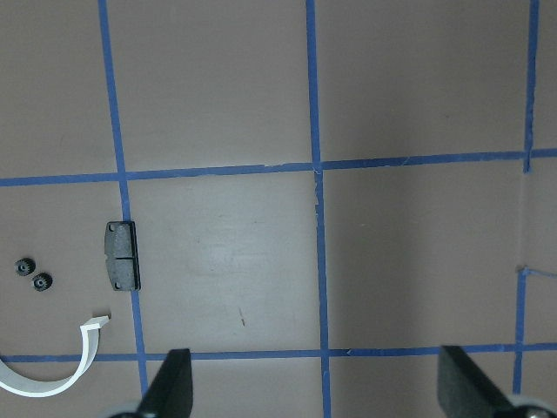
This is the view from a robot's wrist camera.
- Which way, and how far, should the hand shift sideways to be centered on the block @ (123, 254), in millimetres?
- left by 212 mm
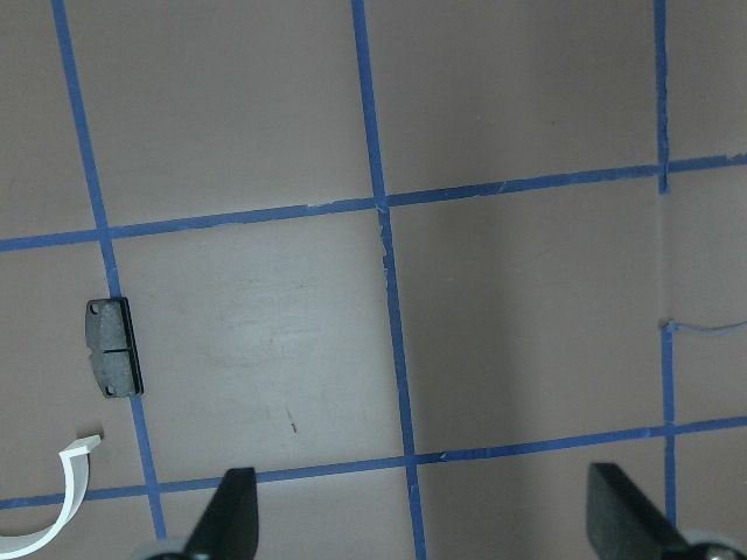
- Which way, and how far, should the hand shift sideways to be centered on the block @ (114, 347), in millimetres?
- left by 243 mm
